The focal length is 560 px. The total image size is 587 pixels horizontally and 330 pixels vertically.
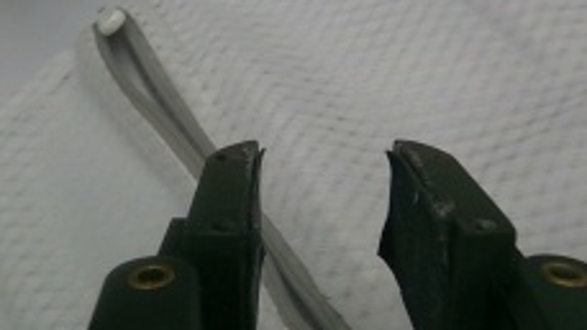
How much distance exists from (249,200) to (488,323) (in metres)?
0.038

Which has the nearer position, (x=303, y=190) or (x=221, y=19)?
(x=303, y=190)

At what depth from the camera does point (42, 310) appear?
176 mm

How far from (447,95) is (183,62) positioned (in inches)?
3.85

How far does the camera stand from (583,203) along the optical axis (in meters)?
0.158

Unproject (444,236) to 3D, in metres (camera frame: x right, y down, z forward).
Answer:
(0.021, 0.010, 0.077)

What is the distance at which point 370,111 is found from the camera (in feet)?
0.612

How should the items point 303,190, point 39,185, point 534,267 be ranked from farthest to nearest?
point 39,185
point 303,190
point 534,267

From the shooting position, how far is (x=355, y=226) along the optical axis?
0.547ft

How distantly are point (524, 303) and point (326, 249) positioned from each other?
10.0 cm

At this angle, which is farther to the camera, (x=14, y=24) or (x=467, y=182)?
(x=14, y=24)

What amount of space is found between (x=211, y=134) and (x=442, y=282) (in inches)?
5.07

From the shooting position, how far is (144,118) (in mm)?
203

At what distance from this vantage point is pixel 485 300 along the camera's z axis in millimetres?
75

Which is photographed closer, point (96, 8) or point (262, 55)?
point (262, 55)

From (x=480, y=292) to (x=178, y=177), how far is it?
0.131 m

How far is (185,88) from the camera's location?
20.5 centimetres

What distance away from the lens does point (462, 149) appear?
173 millimetres

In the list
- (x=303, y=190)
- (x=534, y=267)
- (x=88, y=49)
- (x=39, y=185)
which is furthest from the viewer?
(x=88, y=49)

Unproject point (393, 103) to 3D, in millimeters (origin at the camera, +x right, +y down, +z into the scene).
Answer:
(33, -21, 186)

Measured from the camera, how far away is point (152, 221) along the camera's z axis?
0.603 ft

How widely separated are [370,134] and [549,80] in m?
0.060

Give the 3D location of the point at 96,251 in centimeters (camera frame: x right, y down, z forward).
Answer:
(-6.5, 2.9, 18.2)
